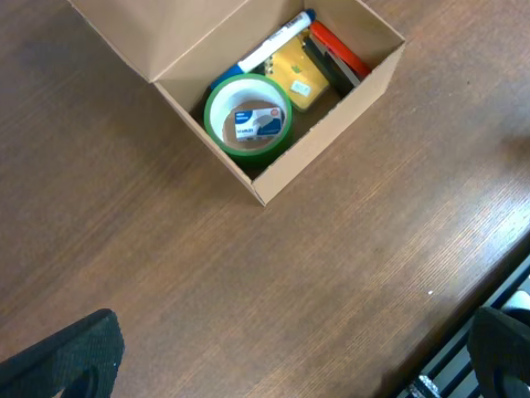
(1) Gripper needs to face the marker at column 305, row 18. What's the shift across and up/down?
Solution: 5 mm to the right, then 78 mm up
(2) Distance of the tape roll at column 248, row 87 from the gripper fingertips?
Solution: 332 mm
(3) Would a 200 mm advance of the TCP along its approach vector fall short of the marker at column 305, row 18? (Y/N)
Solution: Y
